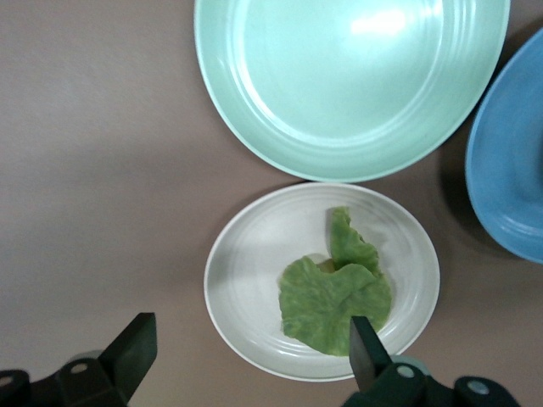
If the image gets a direction arrow showing which way the gripper must move to reach the green lettuce, does it point left or right? -> right
To place a caption next to the green lettuce outside the gap between the green lettuce and the gripper, should it sit to the right or left of the green lettuce? -> right
